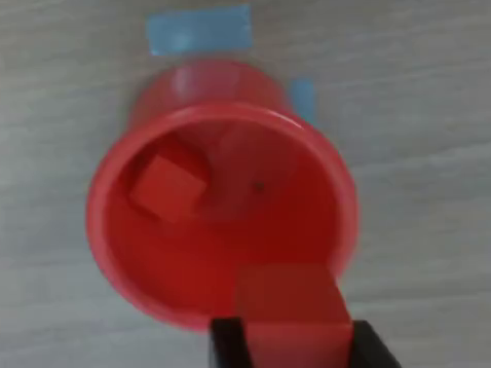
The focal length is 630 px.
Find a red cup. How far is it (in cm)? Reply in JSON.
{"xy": [217, 184], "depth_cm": 28.7}
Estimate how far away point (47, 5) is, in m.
0.264
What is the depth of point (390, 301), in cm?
32.4
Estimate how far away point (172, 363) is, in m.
0.346
